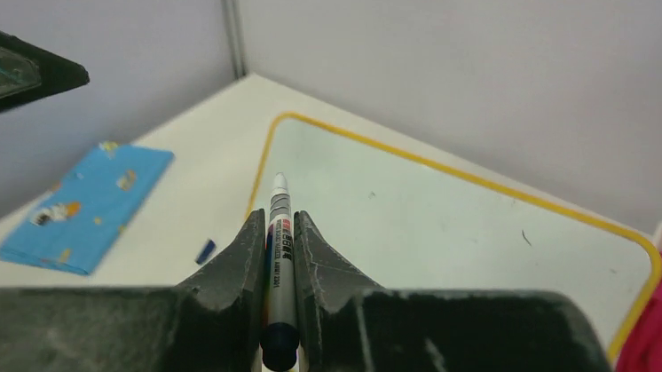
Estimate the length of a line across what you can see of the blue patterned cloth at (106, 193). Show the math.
Actual span ≈ 28.2 cm
Edge pixels: (38, 266), (148, 149)
Span in the image = sqrt((148 - 38)^2 + (266 - 149)^2) = 161 px
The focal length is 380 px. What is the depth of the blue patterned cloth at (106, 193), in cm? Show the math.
Distance = focal length * actual span / span in the image = 380 * 28.2 / 161 = 66.6 cm
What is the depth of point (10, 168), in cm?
69.7
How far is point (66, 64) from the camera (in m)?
0.27
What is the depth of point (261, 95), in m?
0.92
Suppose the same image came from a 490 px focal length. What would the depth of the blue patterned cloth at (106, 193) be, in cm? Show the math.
Distance = focal length * actual span / span in the image = 490 * 28.2 / 161 = 85.8 cm
